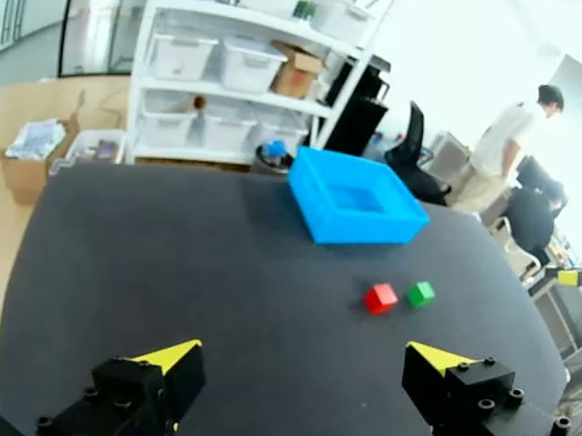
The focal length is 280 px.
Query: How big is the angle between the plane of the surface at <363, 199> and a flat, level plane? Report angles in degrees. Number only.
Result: 4
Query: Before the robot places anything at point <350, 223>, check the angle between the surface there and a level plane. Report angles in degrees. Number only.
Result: 87
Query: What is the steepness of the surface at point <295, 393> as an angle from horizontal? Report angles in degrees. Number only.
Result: 0
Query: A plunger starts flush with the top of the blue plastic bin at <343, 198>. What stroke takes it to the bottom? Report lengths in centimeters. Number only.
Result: 7
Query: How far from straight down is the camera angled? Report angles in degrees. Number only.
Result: 52
